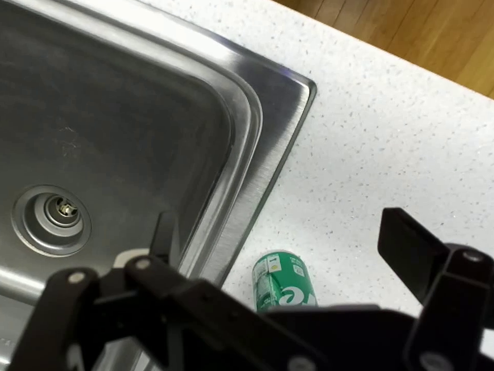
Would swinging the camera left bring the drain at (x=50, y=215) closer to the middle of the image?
yes
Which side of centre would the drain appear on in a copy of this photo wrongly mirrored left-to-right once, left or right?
right
